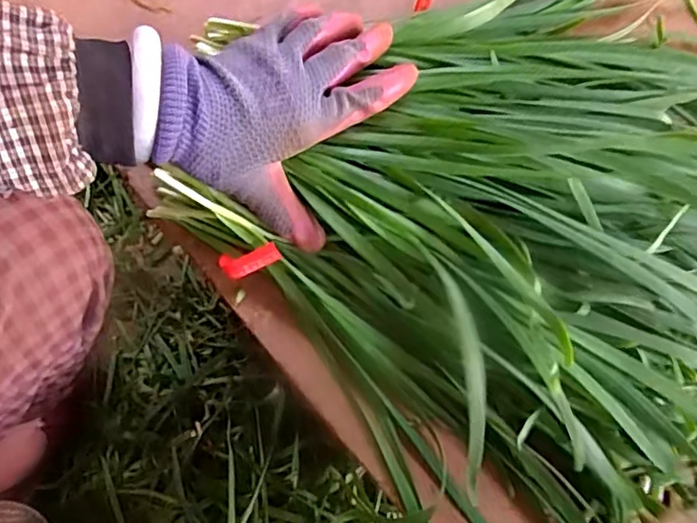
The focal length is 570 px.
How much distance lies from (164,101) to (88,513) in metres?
0.471

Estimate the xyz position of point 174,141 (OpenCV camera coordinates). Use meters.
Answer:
(-0.100, -0.068, 0.326)

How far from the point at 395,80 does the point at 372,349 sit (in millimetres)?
171

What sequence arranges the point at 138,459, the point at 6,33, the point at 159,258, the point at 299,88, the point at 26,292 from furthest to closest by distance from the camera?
the point at 159,258, the point at 138,459, the point at 299,88, the point at 26,292, the point at 6,33

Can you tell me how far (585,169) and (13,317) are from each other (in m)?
0.346

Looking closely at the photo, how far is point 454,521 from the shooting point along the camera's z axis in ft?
1.105

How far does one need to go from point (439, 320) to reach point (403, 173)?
94mm

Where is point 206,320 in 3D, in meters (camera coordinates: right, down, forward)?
(-0.190, 0.079, 0.746)

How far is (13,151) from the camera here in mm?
276

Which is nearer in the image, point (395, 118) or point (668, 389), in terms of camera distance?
point (668, 389)

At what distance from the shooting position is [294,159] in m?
0.359

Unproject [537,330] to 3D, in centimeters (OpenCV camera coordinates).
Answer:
(11.0, 4.1, 33.6)

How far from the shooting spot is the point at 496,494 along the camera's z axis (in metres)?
0.347

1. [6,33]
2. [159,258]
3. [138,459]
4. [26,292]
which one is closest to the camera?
[6,33]

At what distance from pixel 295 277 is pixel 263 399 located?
0.926 feet

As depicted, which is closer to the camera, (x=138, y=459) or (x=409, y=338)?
(x=409, y=338)

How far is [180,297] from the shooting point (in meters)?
0.764

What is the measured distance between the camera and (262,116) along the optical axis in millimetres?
338

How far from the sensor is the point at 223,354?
68.0 cm

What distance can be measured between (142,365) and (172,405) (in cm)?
12.0

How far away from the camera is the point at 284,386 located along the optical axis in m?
0.635

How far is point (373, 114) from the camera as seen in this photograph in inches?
14.59

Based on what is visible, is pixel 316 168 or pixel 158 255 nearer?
pixel 316 168
